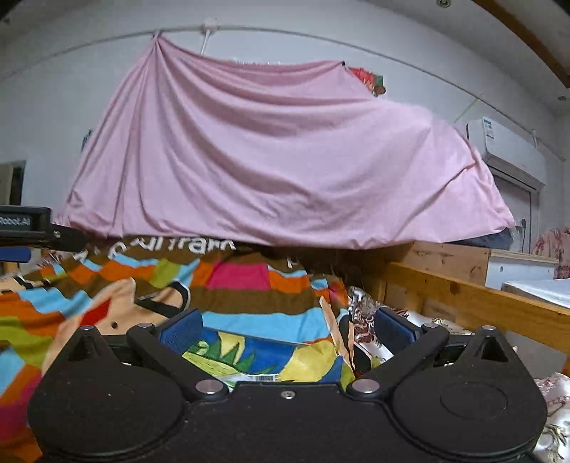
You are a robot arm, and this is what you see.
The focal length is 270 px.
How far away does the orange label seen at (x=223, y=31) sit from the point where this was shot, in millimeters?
not in the image
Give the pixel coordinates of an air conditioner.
(x=506, y=146)
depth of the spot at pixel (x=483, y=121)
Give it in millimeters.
1027 mm
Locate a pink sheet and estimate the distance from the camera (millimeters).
(x=271, y=160), 743 mm
